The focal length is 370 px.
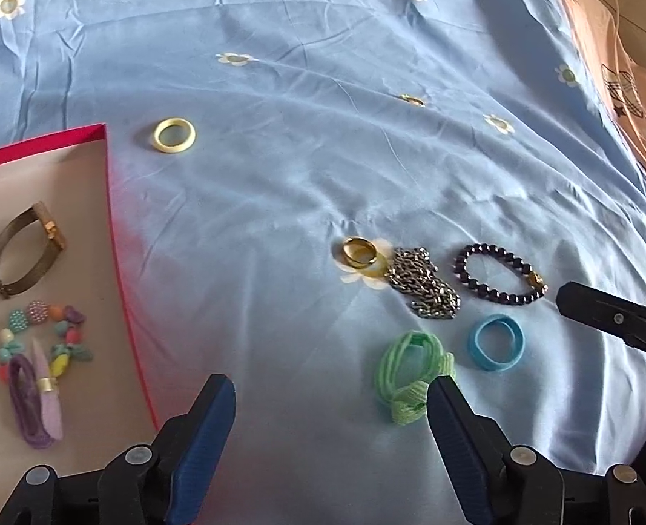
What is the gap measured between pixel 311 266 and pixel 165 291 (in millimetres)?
87

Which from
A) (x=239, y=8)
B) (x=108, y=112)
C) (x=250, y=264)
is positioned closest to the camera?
(x=250, y=264)

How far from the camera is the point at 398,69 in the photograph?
45.7 centimetres

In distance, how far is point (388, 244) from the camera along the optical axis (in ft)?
0.826

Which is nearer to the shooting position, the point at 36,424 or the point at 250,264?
the point at 36,424

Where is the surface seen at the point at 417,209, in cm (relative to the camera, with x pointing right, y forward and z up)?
(7.2, 27.9, 4.1)

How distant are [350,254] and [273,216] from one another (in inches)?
2.24

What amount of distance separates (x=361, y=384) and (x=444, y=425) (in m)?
0.085

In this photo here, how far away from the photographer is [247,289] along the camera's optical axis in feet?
0.670

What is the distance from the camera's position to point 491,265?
0.254 metres

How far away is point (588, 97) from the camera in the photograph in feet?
1.660

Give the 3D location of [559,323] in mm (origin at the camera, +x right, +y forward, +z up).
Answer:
(167, 224, -40)

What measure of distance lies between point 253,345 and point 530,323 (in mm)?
178

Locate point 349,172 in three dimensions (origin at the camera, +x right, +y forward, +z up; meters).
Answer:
(0.020, 0.290, 0.071)

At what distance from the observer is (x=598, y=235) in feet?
1.023

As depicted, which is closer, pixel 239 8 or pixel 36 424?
pixel 36 424

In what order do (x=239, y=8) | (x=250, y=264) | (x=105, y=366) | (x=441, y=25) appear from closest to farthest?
(x=105, y=366) → (x=250, y=264) → (x=239, y=8) → (x=441, y=25)

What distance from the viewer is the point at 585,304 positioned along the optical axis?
153 mm

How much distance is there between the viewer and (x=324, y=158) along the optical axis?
295mm

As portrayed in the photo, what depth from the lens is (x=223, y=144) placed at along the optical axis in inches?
11.39

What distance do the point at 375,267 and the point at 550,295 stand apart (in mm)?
138

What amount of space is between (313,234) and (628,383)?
264mm
